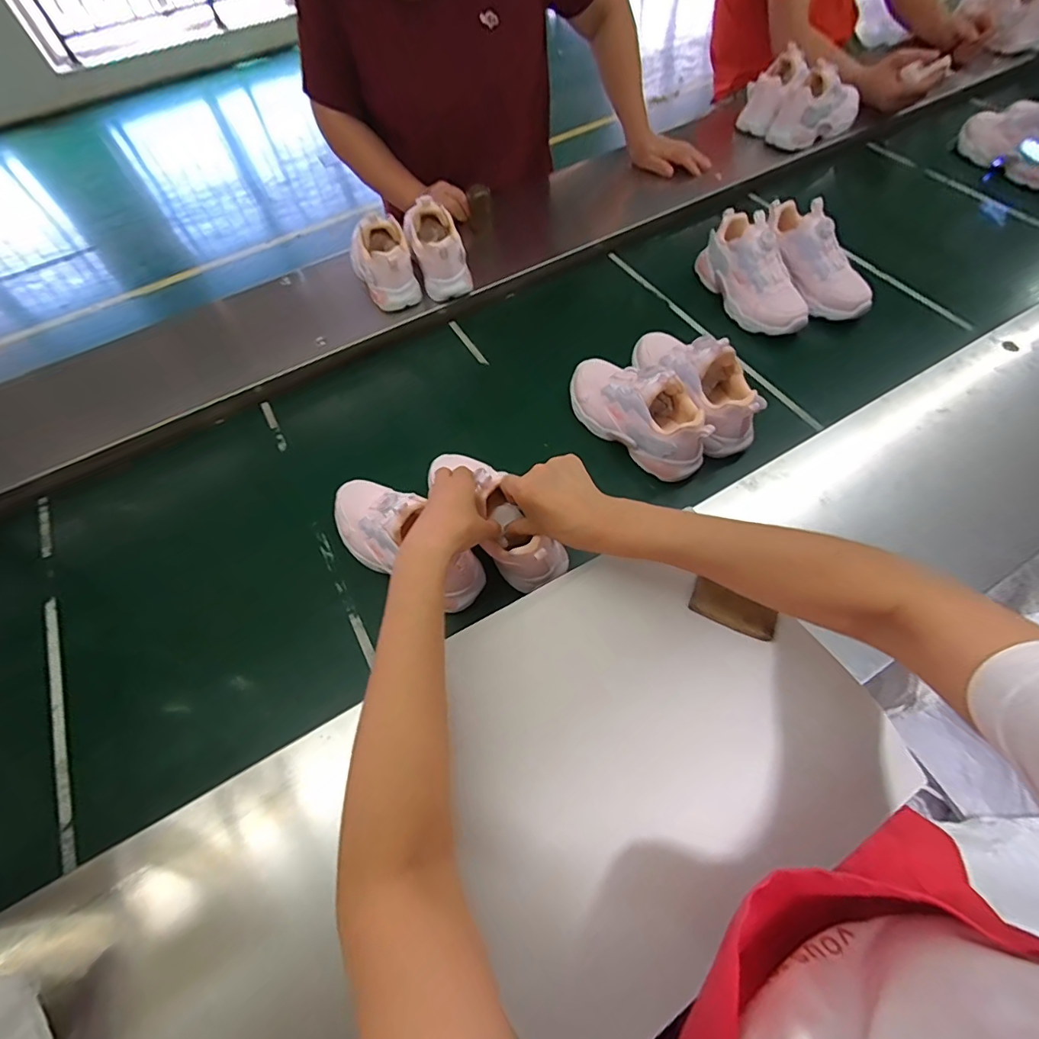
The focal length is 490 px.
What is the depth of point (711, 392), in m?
0.589
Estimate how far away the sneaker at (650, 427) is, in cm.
62.1
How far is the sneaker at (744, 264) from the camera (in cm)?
74.8
